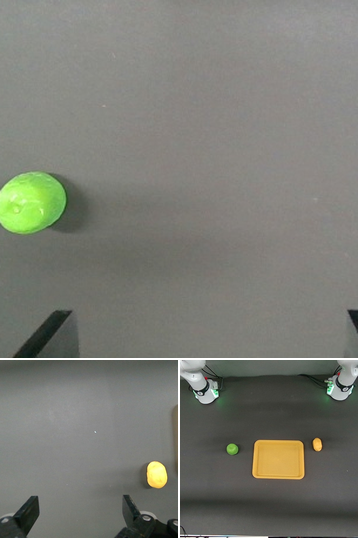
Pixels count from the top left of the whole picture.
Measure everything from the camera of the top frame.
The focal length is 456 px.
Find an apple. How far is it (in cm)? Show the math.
Pixel: (29, 202)
Opposite edges: (17, 176), (43, 229)
Span in the image = √((43 - 17)² + (229 - 176)²) = 59 px
Real span ≈ 7.2 cm
Distance from the camera = focal length · real span / span in the image = 456 · 7.2 / 59 = 55.6 cm
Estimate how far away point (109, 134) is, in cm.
57.4
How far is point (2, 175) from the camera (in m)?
0.59
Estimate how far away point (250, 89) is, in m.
0.56
